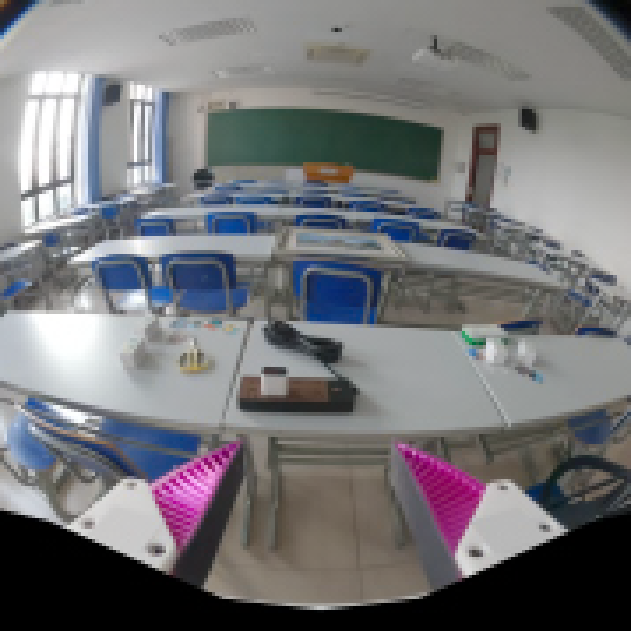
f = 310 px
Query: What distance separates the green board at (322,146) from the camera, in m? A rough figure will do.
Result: 6.2 meters.
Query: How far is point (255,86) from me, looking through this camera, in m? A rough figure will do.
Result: 5.3 meters.
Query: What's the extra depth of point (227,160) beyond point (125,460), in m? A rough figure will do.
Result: 5.7 meters.
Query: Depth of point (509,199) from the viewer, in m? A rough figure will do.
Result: 4.6 meters.
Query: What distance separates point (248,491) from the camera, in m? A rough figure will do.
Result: 1.1 meters.
